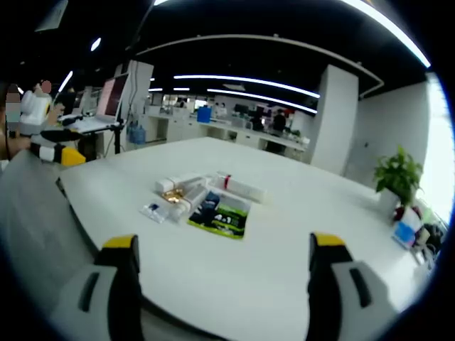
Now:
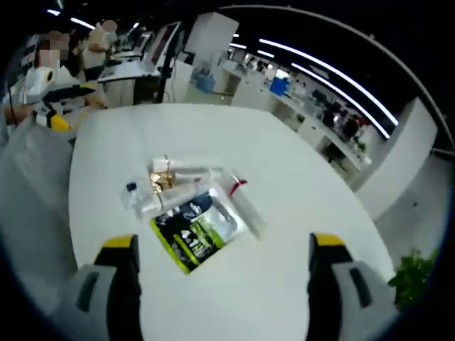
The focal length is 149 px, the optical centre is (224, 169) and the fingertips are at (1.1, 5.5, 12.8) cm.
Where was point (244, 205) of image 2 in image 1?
[239, 189]
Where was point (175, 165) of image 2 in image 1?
[179, 181]
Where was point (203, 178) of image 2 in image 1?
[202, 184]
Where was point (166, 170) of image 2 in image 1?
[172, 187]
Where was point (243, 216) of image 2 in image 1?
[242, 196]
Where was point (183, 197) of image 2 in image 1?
[200, 197]
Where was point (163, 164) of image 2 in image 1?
[169, 183]
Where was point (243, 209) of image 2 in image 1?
[239, 192]
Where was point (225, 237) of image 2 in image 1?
[243, 210]
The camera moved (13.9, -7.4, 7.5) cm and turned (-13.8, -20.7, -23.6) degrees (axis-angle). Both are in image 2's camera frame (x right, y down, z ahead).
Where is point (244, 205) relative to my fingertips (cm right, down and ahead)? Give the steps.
Match in image 1: (239, 189)
Lens distortion: small
With the camera's turn undone = (239, 189) rotated by (13.8, 20.7, 23.6) degrees = (293, 170)
Parallax in x = 293 - 244 = 49 px
Pixels from centre = 293 - 224 = 69 px
Depth = (focal length * move right - pixels from centre * move ahead) / parallax = (149 * 13.9 - 69 * 7.5) / 49 = (2071.1 - 517.5) / 49 = 1553.6 / 49 = 31.7 cm
Right of the camera ≈ 4.5 cm
Down from the camera ≈ 8.0 cm
From the fingertips = (right, down, depth) - fingertips = (4.5, 8.0, 31.7) - (1.1, 5.5, 12.8) = (3.4, 2.5, 18.9) cm
If I closed now, would that point be between the fingertips? no
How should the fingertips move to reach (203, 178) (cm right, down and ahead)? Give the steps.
Match in image 1: (202, 184)
Lens distortion: small
With the camera's turn undone = (202, 184) rotated by (13.8, 20.7, 23.6) degrees = (259, 150)
Parallax in x = 259 - 203 = 56 px
Pixels from centre = 259 - 224 = 35 px
Depth = (focal length * move right - pixels from centre * move ahead) / parallax = (149 * 13.9 - 35 * 7.5) / 56 = (2071.1 - 262.5) / 56 = 1808.6 / 56 = 32.3 cm
Right of the camera ≈ -4.5 cm
Down from the camera ≈ 2.1 cm
From the fingertips = (right, down, depth) - fingertips = (-4.5, 2.1, 32.3) - (1.1, 5.5, 12.8) = (-5.6, -3.4, 19.5) cm
If I closed now, would that point be between the fingertips? no
